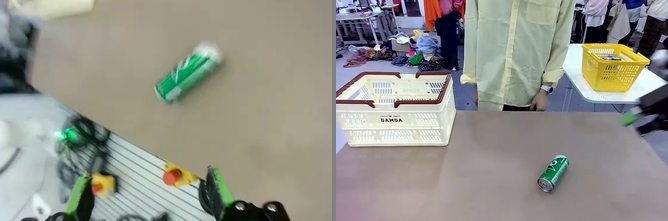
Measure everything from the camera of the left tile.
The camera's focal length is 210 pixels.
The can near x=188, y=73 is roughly 0.051 m across.
